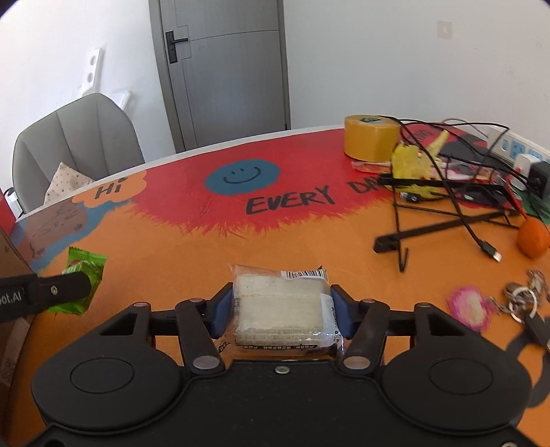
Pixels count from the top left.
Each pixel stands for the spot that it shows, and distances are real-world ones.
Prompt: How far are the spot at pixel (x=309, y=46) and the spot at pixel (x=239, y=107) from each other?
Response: 27.2 in.

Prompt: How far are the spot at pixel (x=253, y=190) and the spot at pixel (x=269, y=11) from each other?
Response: 67.2 in.

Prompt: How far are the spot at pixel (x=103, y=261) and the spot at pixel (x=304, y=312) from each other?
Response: 5.7 in.

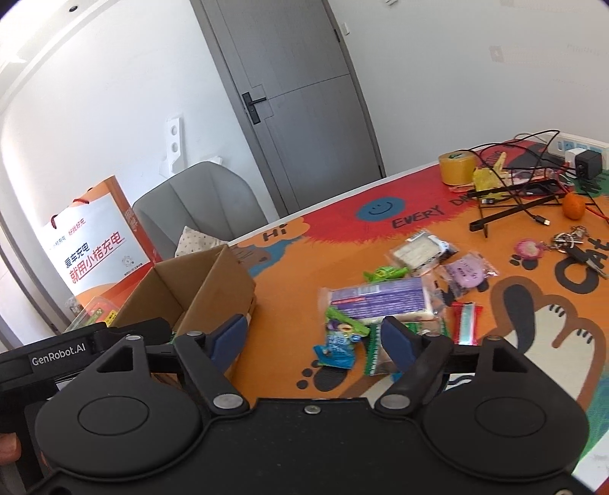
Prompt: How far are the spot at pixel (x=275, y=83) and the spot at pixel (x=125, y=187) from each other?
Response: 51.5 in.

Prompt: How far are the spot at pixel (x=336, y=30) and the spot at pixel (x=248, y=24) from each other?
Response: 23.5 in.

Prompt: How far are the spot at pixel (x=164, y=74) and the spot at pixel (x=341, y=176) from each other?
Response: 58.9 in.

